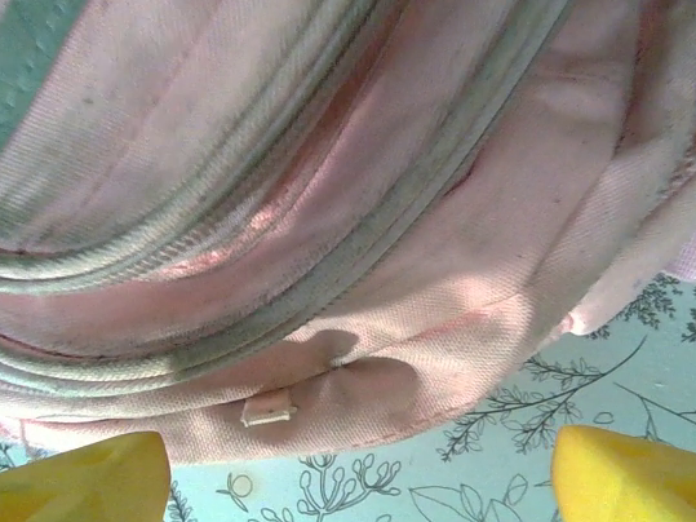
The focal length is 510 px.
**Estimate the camera's range to the spot at pixel (363, 467). Report lengths in cm.**
17.2

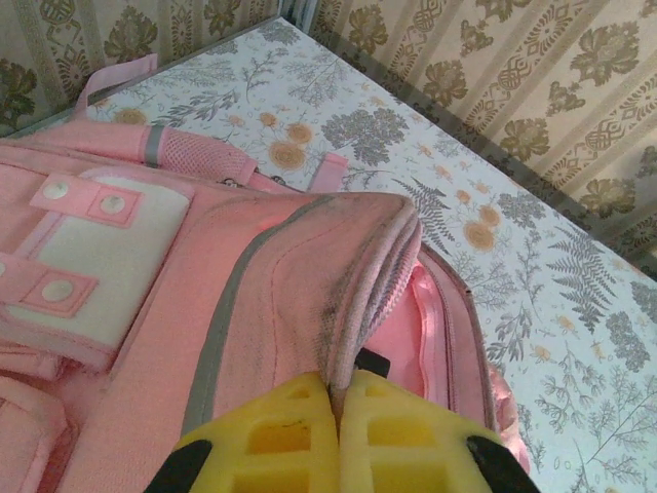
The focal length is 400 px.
**Estimate the camera's range to the spot at pixel (138, 341). Report lengths in cm.**
20.3

